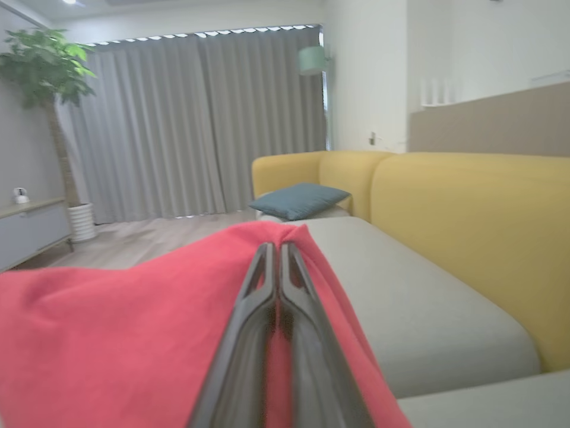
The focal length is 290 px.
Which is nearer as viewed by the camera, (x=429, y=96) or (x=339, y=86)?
(x=429, y=96)

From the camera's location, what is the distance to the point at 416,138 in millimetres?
1730

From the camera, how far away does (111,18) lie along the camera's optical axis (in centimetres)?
314.7

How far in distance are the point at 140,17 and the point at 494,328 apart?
4077 millimetres

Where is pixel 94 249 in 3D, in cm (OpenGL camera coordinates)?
(-176.9, -32.7, -259.5)

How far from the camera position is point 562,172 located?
65.1 cm

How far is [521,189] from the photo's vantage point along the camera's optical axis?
0.709 m

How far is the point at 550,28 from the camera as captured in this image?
1130 millimetres

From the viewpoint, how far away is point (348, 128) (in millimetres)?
2848

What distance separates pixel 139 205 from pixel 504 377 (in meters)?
3.832

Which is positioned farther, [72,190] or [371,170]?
[72,190]

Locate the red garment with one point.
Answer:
(103, 332)

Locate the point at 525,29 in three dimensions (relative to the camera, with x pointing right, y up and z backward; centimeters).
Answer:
(102.7, 78.8, -124.0)

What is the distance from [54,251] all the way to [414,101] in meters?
3.213

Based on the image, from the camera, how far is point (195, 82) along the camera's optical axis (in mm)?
3399

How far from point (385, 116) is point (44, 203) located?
2693mm

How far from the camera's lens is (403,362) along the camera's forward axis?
0.576m

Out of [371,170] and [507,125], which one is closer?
[507,125]
